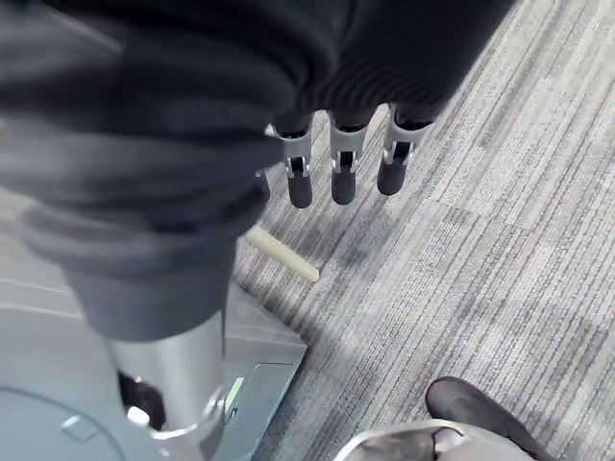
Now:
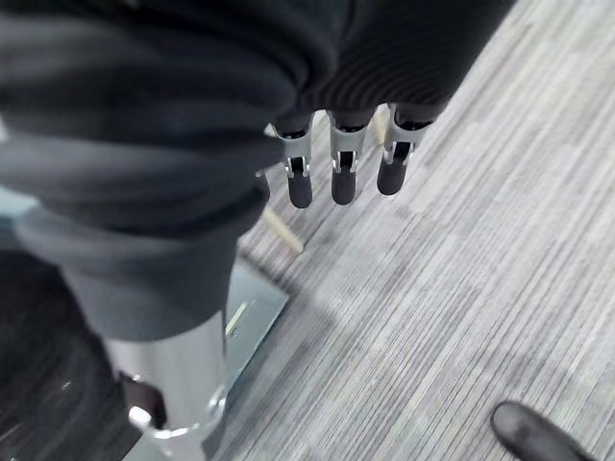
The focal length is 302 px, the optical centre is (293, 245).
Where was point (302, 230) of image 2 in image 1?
[315, 249]
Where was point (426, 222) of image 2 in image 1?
[492, 225]
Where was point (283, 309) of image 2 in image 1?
[302, 364]
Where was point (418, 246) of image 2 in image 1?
[486, 261]
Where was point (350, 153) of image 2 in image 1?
on the gripper
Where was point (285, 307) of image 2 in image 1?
[304, 361]
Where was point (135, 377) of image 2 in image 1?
on the gripper
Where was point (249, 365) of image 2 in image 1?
[262, 443]
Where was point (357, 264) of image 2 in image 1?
[398, 293]
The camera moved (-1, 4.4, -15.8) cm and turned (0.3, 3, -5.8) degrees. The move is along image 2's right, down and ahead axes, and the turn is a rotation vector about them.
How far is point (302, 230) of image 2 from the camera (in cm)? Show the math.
Match in image 1: (315, 249)
Lens distortion: small
Corrected for the turn = (315, 249) rotated by (-0.3, -3, 5.8) degrees = (299, 252)
Parallax in y = 252 - 230 = 22 px
Pixels from centre = 252 - 245 = 7 px
Depth = (focal length * move down - pixels from centre * move ahead) / parallax = (302 * 4.4 - 7 * (-15.8)) / 22 = (1328.8 - (-110.6)) / 22 = 1439.4 / 22 = 65.4 cm
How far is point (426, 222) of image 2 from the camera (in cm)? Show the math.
Match in image 1: (492, 225)
Lens distortion: small
Corrected for the turn = (492, 225) rotated by (-0.3, -3, 5.8) degrees = (471, 246)
Parallax in x = 471 - 426 = 45 px
Pixels from centre = 471 - 293 = 178 px
Depth = (focal length * move right - pixels from centre * move ahead) / parallax = (302 * (-1) - 178 * (-15.8)) / 45 = (-302 - (-2812.4)) / 45 = 2510.4 / 45 = 55.8 cm
